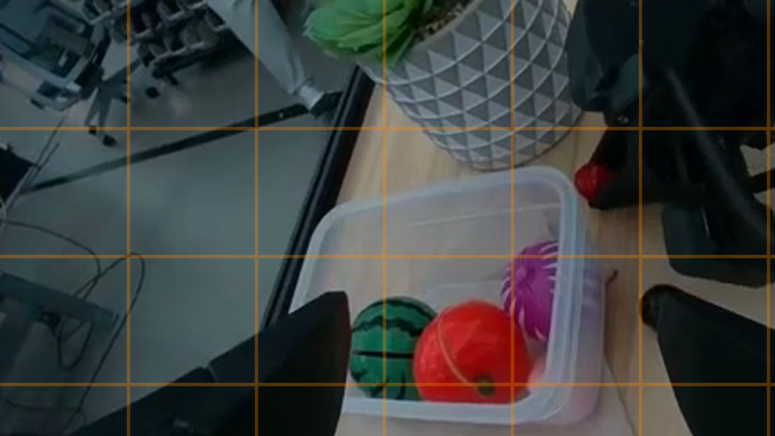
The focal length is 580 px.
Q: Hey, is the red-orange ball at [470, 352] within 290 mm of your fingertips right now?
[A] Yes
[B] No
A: A
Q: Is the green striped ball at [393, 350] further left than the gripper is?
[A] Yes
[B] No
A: A
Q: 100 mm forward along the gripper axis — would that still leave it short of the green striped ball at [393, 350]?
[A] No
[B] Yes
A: B
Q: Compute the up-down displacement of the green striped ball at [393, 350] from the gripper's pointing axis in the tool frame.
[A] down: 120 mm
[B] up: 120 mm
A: A
